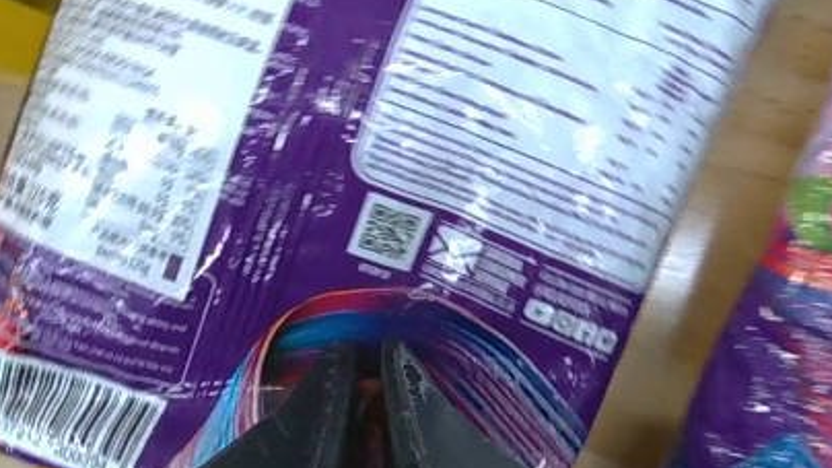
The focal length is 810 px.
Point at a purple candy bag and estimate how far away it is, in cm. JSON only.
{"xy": [406, 23], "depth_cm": 13.7}
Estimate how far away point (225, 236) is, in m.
0.138
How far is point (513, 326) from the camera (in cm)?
13.4
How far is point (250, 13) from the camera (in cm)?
14.0
